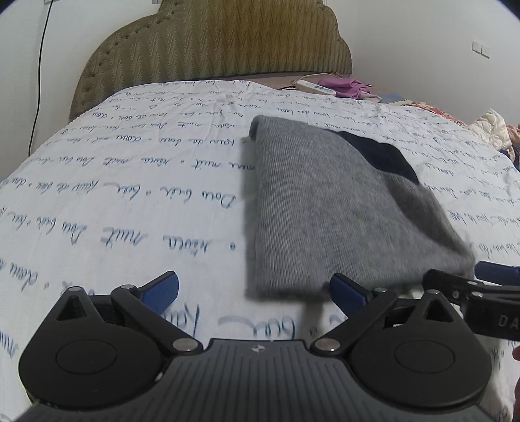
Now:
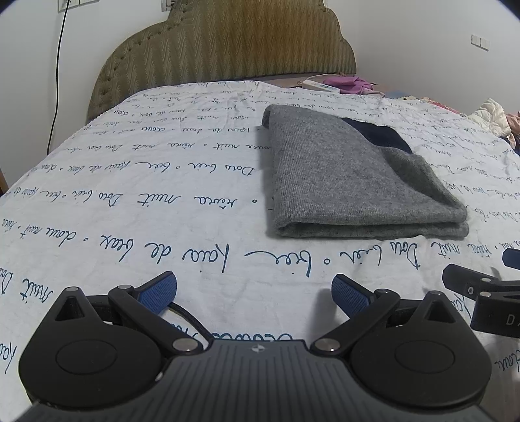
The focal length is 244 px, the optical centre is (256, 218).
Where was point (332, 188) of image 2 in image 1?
[326, 238]
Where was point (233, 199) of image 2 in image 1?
[208, 242]
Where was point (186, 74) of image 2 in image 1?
[174, 70]
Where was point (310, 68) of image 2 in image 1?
[305, 66]
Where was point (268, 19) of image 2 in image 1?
[263, 15]
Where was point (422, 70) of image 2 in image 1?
[420, 73]
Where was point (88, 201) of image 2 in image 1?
[51, 233]
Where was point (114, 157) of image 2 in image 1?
[83, 175]
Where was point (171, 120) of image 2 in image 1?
[150, 127]
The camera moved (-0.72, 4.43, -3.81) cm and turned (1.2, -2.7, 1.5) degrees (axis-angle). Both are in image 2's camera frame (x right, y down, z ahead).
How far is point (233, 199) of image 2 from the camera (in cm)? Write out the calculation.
Match in image 1: (208, 242)
Lens distortion: small
Without the rotation = (208, 242) rotated by (-1.2, 2.7, -1.5) degrees = (220, 248)
Shift in y = 248 - 199 = 49 px
Pixels from centre = 248 - 218 = 30 px
Depth = (focal length × move down - pixels from centre × move ahead) / shift = (244 × 4.43 - 30 × (-3.81)) / 49 = (1080.92 - (-114.3)) / 49 = 1195.22 / 49 = 24.4 cm
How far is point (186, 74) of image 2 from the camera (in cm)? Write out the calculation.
Match in image 1: (174, 70)
Lens distortion: too large to triangulate
Depth by eye ≈ 90.0 cm
